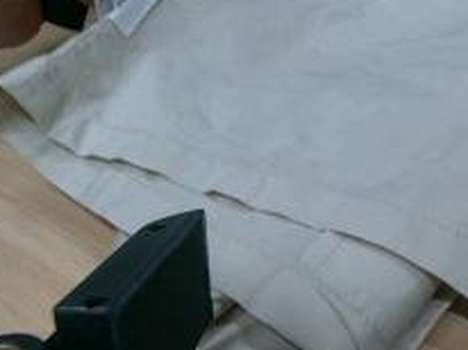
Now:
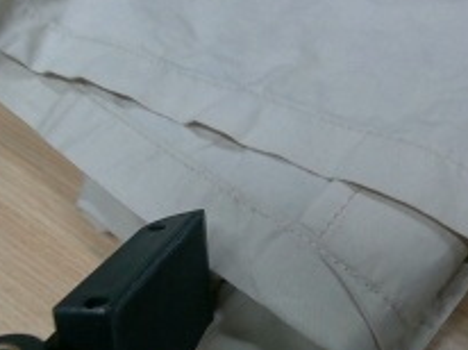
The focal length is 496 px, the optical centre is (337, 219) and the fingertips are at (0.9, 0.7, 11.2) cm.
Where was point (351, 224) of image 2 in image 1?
[339, 264]
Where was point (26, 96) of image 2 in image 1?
[70, 174]
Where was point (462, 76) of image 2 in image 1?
[423, 153]
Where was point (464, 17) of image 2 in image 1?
[424, 109]
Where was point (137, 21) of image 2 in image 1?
[164, 115]
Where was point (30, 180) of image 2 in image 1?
[67, 244]
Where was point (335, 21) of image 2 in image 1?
[323, 114]
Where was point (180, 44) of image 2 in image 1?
[198, 132]
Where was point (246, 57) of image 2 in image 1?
[253, 142]
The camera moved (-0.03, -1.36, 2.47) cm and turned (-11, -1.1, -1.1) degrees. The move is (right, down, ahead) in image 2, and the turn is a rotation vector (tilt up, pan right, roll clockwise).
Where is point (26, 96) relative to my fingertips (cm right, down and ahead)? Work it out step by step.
In image 1: (70, 174)
Lens distortion: small
With the camera's turn undone = (70, 174) rotated by (11, 1.1, 1.1) degrees = (74, 71)
Disparity in x = 74 - 26 = 48 px
Pixels from centre = 74 - 337 = -263 px
Depth = (focal length · move right - pixels from centre · move ahead) / disparity = (496 · (-0.03) - (-263) · 2.47) / 48 = (-14.88 - (-649.61)) / 48 = 634.73 / 48 = 13.2 cm
Right of the camera = (x - centre x) · depth / focal length = (26 - 337) · 13.2 / 496 = -8.3 cm
Down from the camera = (y - centre y) · depth / focal length = (96 - 219) · 13.2 / 496 = -3.3 cm
From the fingertips = (right, down, depth) - fingertips = (-8.3, -3.3, 13.2) - (0.9, 0.7, 11.2) = (-9.2, -4.0, 2.0) cm
Between the fingers? no
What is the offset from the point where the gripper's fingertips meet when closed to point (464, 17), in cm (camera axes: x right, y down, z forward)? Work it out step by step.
In image 1: (424, 109)
Lens distortion: small
With the camera's turn undone = (424, 109) rotated by (11, 1.1, 1.1) degrees = (443, 5)
Disparity in x = 443 - 464 = -21 px
Pixels from centre = 443 - 337 = 106 px
Depth = (focal length · move right - pixels from centre · move ahead) / disparity = (496 · (-0.03) - 106 · 2.47) / (-21) = (-14.88 - 261.82) / (-21) = -276.7 / (-21) = 13.2 cm
Right of the camera = (x - centre x) · depth / focal length = (464 - 337) · 13.2 / 496 = 3.4 cm
Down from the camera = (y - centre y) · depth / focal length = (17 - 219) · 13.2 / 496 = -5.4 cm
From the fingertips = (right, down, depth) - fingertips = (3.4, -5.4, 13.2) - (0.9, 0.7, 11.2) = (2.5, -6.1, 2.0) cm
Between the fingers? no
